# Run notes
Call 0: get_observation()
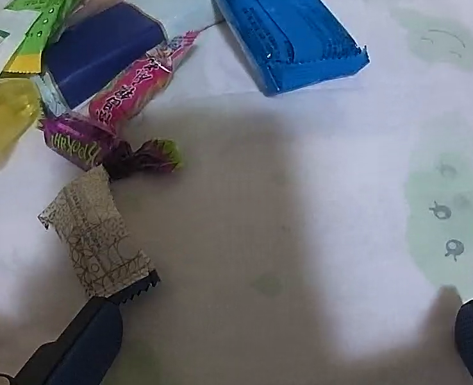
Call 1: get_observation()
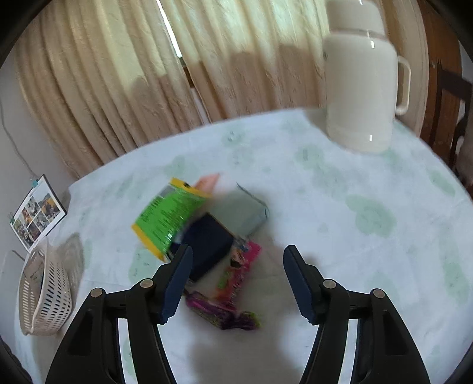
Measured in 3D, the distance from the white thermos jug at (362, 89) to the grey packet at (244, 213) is 22.6 cm.
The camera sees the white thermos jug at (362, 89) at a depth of 16.2 cm.
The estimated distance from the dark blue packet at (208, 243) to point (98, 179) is 40.4 cm.
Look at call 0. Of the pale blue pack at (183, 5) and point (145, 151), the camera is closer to point (145, 151).
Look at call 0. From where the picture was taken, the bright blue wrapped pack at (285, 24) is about 15.5 cm away.
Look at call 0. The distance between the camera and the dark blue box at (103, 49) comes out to 17.9 cm.
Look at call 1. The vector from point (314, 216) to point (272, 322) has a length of 11.4 cm.
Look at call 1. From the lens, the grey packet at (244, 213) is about 18.8 cm away.
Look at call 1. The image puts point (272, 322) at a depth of 12.2 cm.
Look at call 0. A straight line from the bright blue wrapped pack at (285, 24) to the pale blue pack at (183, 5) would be 6.9 cm long.
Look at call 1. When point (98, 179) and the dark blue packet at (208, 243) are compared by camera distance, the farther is point (98, 179).
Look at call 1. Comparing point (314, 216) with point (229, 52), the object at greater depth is point (229, 52).
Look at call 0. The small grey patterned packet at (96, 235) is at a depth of 12.4 cm.
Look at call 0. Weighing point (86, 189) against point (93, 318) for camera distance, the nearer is point (93, 318).
